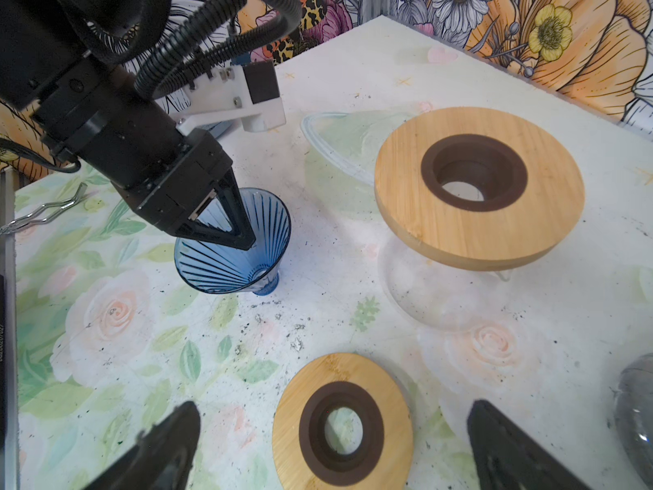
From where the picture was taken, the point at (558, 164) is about 16.4 cm away.
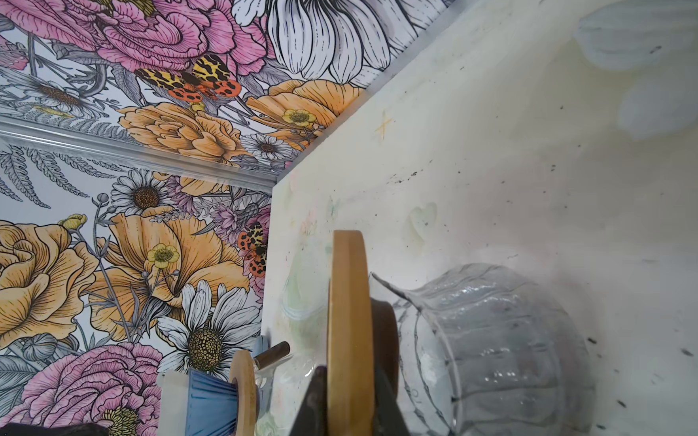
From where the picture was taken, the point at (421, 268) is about 24.9 cm away.
